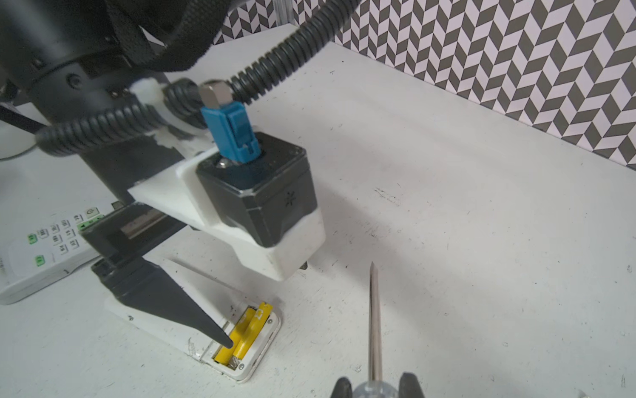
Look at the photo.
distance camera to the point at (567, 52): 37.5 cm
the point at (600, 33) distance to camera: 34.3 cm
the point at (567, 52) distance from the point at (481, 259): 33.3 cm
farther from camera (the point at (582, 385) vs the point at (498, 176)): the point at (498, 176)
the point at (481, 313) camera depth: 22.9 cm
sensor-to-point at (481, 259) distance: 27.0 cm
